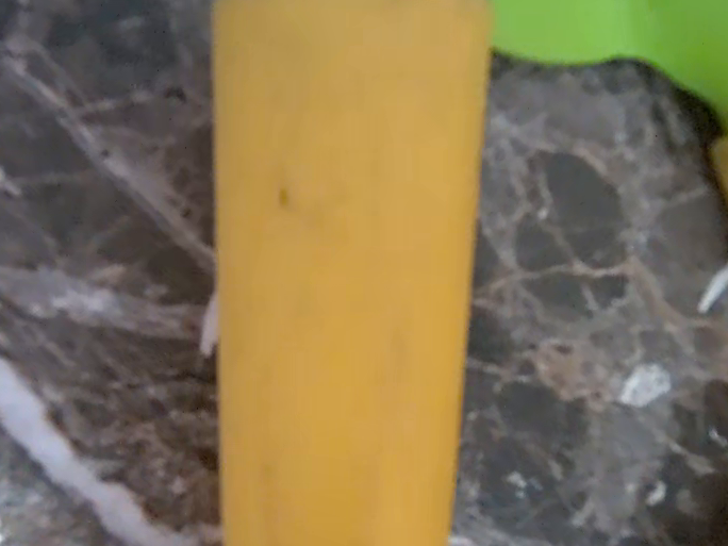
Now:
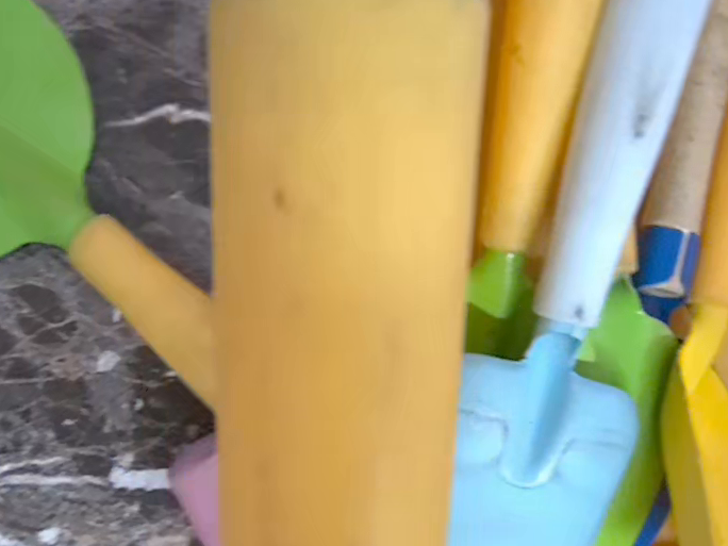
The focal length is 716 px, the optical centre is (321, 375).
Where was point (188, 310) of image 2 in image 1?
out of view
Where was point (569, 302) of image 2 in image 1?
out of view
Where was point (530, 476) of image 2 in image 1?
out of view
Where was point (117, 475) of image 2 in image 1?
out of view
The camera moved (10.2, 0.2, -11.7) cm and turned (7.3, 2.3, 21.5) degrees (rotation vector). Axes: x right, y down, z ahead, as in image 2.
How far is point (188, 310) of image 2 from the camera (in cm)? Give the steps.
Same point in image 1: out of view, so can't triangulate
Depth by eye: about 19.5 cm
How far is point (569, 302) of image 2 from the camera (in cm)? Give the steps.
Same point in image 1: out of view, so can't triangulate
Depth by eye: about 19.0 cm
